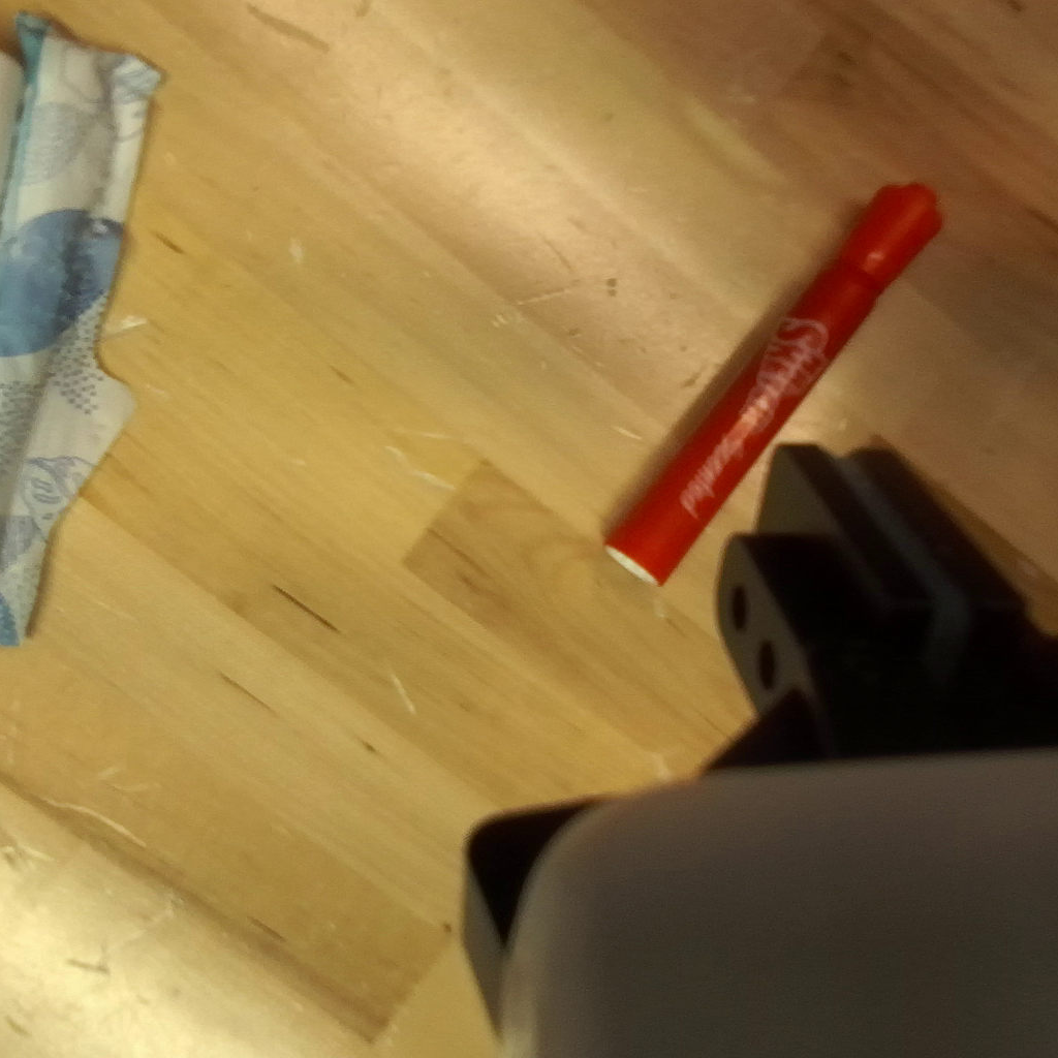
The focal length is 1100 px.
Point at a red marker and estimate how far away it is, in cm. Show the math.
Location: (774, 387)
Edges: (628, 567), (928, 188)
Apparent size = sqrt((928 - 628)^2 + (567 - 188)^2) = 483 px
Physical size: about 12.1 cm
Depth = focal length * physical size / apparent size = 1100 * 12.1 / 483 = 27.6 cm
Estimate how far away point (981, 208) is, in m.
0.292
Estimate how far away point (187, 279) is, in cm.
27.5
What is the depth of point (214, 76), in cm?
27.3
